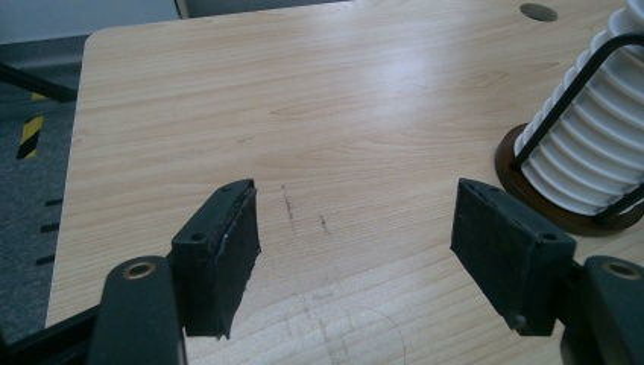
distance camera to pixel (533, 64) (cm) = 36
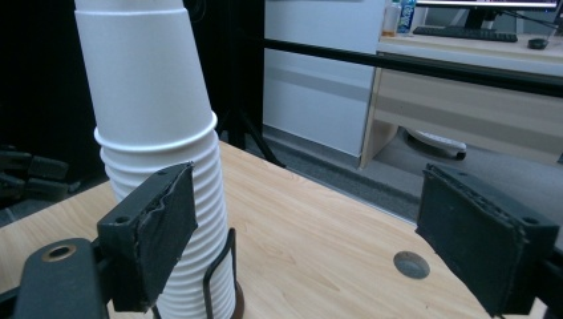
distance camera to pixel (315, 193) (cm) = 55
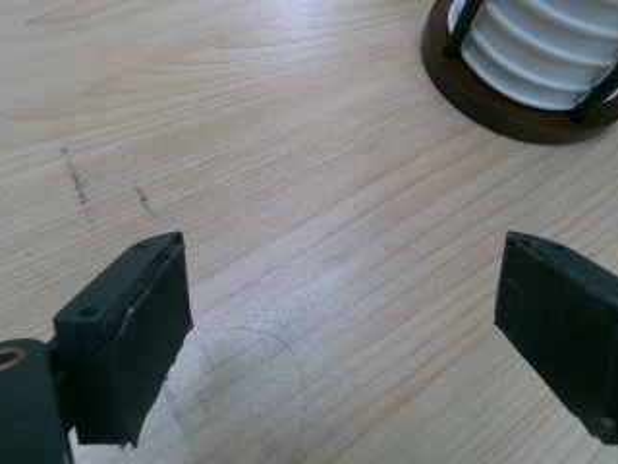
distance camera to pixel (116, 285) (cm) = 7
